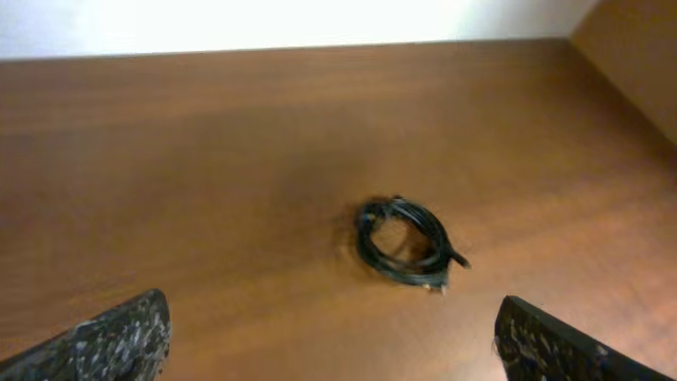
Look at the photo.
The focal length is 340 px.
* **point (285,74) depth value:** 61.7 centimeters
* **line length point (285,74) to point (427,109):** 27.4 centimeters
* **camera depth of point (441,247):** 45.7 centimeters
